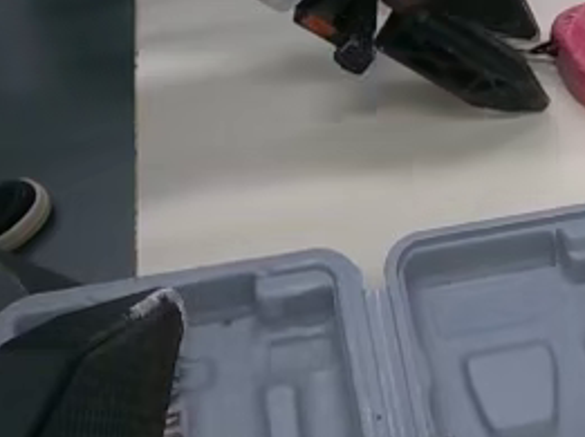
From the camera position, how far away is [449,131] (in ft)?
1.125

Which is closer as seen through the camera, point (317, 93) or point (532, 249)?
point (532, 249)

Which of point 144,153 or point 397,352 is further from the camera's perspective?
point 144,153

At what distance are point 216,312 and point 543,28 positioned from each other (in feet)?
0.631

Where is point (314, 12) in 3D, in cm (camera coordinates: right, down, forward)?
(0.8, -7.4, 32.0)

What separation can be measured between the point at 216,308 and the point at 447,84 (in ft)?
0.407

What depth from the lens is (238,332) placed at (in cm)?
29.1

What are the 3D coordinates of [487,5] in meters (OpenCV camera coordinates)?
(0.073, -0.080, 0.324)

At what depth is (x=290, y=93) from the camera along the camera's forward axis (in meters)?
0.368

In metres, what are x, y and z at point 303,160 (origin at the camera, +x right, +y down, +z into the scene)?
(0.005, -0.022, 0.344)

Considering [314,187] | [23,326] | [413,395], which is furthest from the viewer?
[314,187]

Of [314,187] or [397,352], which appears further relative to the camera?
[314,187]

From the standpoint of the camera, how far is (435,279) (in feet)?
0.954

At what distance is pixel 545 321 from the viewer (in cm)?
27.5

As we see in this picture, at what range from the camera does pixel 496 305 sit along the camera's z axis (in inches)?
11.10

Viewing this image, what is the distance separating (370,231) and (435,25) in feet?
0.259

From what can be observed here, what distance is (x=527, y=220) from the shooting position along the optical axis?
285 millimetres

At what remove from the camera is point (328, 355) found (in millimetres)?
278

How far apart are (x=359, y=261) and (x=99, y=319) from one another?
0.746ft

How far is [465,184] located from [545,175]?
3.1 cm

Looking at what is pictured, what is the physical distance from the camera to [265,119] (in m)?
0.361

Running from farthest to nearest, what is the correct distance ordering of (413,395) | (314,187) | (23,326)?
(314,187) > (23,326) > (413,395)

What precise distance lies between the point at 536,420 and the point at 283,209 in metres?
0.125
